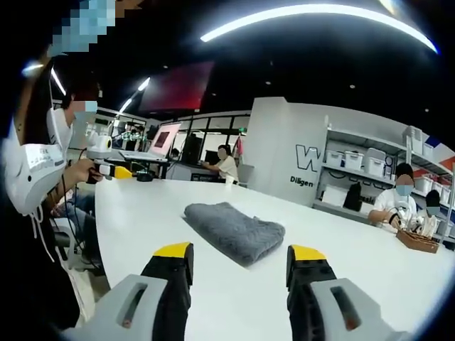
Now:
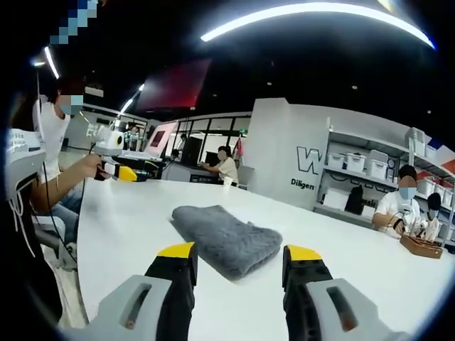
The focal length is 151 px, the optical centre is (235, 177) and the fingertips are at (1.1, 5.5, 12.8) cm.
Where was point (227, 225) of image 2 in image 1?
[235, 219]
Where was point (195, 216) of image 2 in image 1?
[206, 212]
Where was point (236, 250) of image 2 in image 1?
[246, 240]
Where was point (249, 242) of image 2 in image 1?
[257, 233]
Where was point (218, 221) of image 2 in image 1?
[227, 216]
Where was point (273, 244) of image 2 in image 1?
[277, 235]
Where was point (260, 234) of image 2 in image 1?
[266, 226]
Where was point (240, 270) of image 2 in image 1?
[252, 256]
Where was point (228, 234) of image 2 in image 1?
[238, 227]
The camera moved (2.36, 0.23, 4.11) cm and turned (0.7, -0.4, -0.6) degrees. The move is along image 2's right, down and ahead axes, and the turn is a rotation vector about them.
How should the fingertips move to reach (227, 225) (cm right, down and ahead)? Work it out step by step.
Same point in image 1: (235, 219)
Lens distortion: small
With the camera's turn undone = (235, 219) rotated by (-0.7, 0.4, 0.6) degrees = (236, 221)
Disparity in x = 236 − 227 = 9 px, too small to triangulate
Estimated depth ≈ 37.1 cm
Right of the camera ≈ -2.1 cm
Down from the camera ≈ 12.3 cm
From the fingertips = (right, down, depth) − fingertips = (-2.1, 12.3, 37.1) − (1.1, 5.5, 12.8) = (-3.2, 6.8, 24.3) cm
Between the fingers? no
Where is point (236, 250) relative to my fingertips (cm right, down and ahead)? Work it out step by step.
Same point in image 1: (246, 240)
Lens distortion: too large to triangulate
Estimated depth ≈ 25.5 cm
Right of the camera ≈ 0.2 cm
Down from the camera ≈ 13.4 cm
From the fingertips = (right, down, depth) − fingertips = (0.2, 13.4, 25.5) − (1.1, 5.5, 12.8) = (-0.9, 7.9, 12.7) cm
Between the fingers? no
